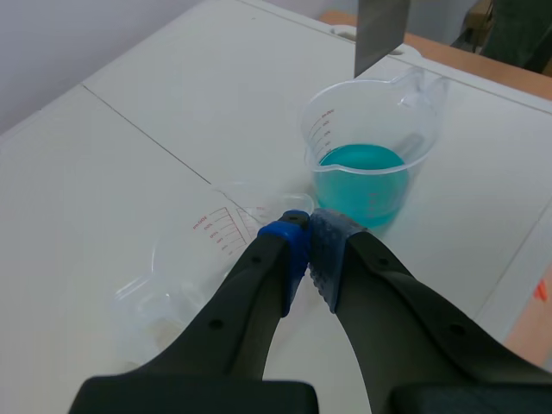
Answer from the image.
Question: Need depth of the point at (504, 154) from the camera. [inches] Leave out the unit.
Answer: 11.9

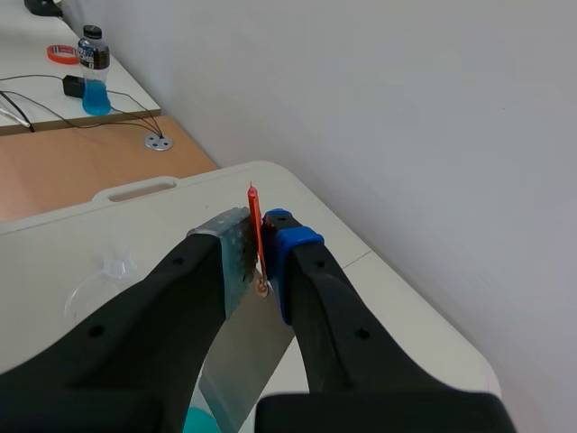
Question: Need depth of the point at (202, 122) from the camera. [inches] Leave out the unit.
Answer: 38.5

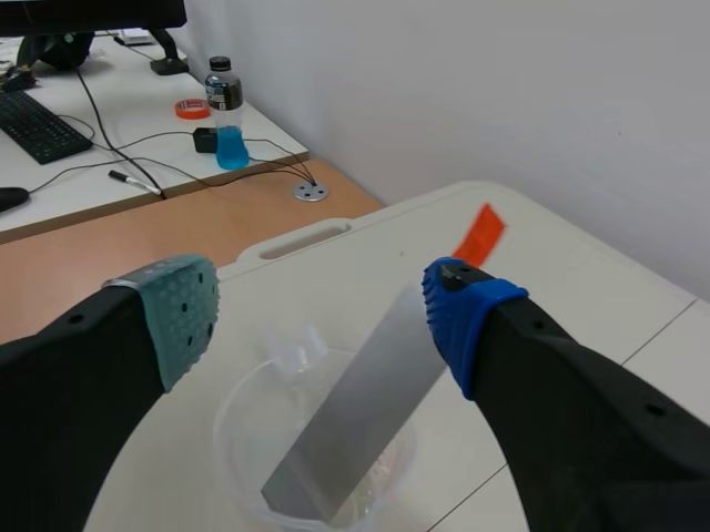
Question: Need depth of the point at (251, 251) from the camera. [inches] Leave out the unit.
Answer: 17.1

